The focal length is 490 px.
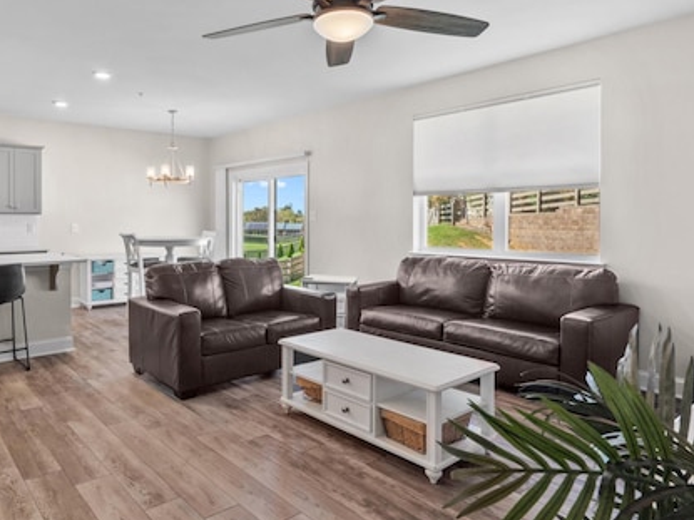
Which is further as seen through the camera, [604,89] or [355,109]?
[355,109]

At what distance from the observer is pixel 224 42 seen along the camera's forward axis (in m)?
3.75

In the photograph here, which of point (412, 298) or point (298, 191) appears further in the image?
point (298, 191)

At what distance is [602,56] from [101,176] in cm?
631

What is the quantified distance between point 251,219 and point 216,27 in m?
4.47

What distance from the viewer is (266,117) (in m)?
6.64

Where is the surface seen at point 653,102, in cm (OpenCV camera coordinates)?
(220, -116, 391)

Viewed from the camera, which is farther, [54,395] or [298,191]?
[298,191]

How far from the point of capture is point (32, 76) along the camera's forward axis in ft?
14.3

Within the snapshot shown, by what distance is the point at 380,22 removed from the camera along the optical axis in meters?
2.66

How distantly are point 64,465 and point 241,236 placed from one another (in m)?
5.71

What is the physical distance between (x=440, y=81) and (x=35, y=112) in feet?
16.4

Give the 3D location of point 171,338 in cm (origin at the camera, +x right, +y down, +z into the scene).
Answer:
(-125, 55, 340)

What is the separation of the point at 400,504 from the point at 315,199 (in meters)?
4.50

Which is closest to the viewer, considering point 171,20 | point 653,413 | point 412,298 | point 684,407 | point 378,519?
point 653,413

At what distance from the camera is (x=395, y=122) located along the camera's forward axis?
548 centimetres

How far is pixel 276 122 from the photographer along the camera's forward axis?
22.6 ft

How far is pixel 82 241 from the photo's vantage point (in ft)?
22.3

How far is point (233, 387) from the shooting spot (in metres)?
3.72

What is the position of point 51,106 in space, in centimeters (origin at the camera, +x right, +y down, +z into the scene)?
(-363, -189, 554)

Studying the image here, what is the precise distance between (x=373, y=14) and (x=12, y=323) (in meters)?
3.94

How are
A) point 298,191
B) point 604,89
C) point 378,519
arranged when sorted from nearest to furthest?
point 378,519 → point 604,89 → point 298,191

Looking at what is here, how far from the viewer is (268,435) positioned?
2.94 metres
